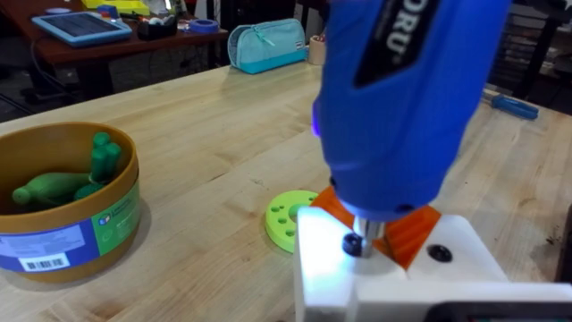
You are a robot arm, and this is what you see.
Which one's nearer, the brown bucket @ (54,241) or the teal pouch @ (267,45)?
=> The brown bucket.
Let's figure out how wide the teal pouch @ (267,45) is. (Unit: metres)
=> Roughly 0.102 m.
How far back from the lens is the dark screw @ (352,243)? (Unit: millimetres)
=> Roughly 119 mm.
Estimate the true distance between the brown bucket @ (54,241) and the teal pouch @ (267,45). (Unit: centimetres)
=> Roughly 61.6 cm.
